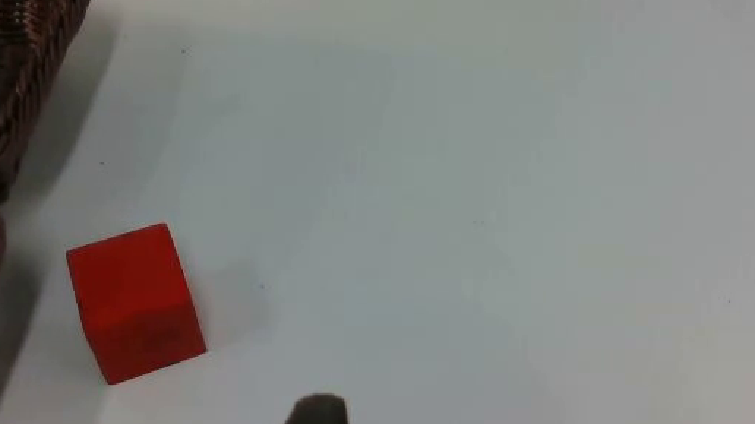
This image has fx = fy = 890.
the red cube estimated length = 67 millimeters
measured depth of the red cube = 398 millimeters
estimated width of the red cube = 47 millimeters
